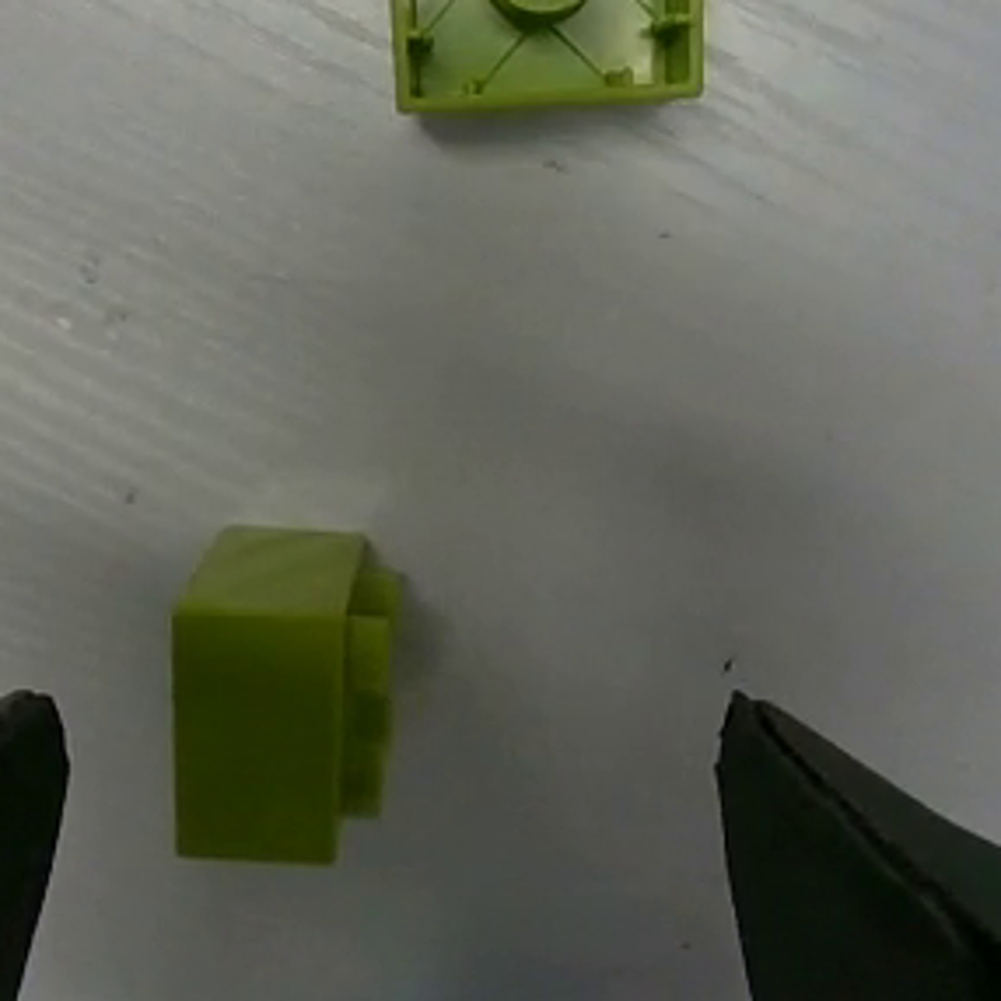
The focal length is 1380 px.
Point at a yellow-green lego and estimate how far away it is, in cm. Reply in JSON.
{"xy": [285, 621], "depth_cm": 15.0}
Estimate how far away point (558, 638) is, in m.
0.183
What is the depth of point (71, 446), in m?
0.177
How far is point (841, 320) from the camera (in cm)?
16.9
